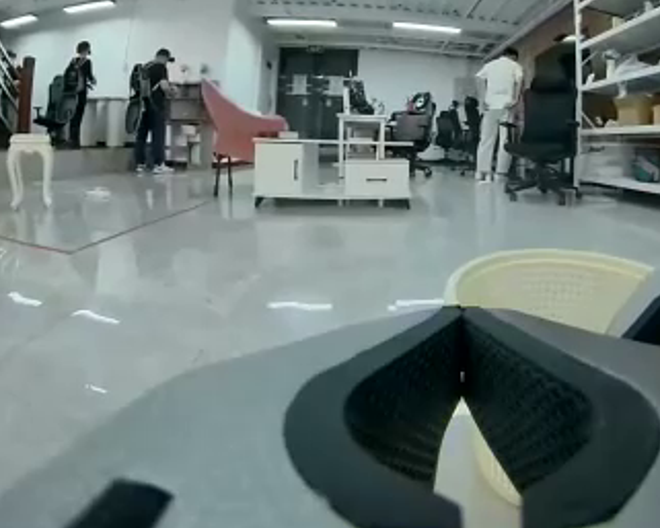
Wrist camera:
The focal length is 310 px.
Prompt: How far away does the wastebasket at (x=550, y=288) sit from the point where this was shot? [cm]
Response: 38.2

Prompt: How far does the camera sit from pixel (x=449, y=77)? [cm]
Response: 484.1

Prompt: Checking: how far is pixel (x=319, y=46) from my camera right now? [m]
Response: 4.911

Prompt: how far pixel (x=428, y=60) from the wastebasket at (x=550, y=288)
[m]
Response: 6.034

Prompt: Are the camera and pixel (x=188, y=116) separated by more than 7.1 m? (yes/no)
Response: no

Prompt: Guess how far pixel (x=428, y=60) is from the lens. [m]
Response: 4.829

